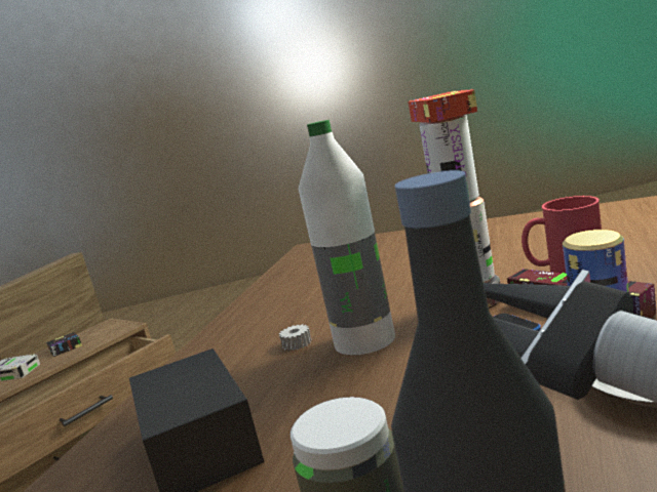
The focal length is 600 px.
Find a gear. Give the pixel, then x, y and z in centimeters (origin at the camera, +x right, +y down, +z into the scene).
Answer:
(295, 337), at (-4.8, 13.2, 86.5)

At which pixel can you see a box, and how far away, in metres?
(442, 107), 0.787 metres

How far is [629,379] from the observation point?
1.271ft

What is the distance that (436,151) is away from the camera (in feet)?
2.683

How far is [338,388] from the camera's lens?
0.729m

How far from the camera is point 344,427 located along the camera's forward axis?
1.231 feet

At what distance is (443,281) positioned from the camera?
0.250 metres

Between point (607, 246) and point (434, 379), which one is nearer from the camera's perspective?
point (434, 379)

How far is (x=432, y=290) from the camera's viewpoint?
0.253 metres

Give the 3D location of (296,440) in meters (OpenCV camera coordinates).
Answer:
(-0.020, 0.121, 0.374)

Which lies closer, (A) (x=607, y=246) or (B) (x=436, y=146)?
(A) (x=607, y=246)

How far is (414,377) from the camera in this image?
0.266m

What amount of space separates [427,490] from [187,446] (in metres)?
0.373

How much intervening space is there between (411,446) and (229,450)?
1.233 ft

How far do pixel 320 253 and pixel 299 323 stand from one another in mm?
220

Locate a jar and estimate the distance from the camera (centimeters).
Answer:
[345,448], 35.5 centimeters

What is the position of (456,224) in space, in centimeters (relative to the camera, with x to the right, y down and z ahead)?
(5.3, -0.9, 24.6)

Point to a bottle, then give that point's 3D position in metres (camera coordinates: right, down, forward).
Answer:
[344,246], at (0.021, 0.001, 0.771)

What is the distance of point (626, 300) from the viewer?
0.428 metres

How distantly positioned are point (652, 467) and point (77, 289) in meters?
1.989
